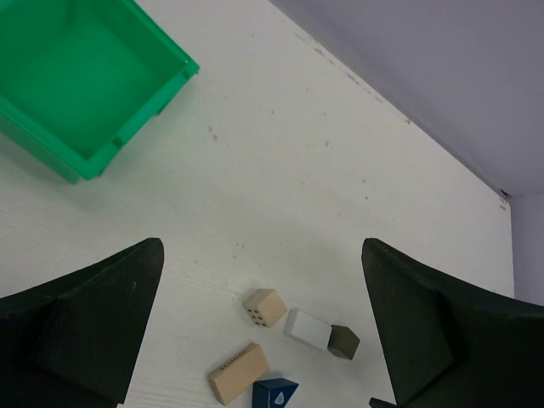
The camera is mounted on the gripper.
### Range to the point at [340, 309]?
about 44.5 centimeters

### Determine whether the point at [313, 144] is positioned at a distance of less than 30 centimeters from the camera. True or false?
false

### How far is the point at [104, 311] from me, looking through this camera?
about 10.0 centimeters

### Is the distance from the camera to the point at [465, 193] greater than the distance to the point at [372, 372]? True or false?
true

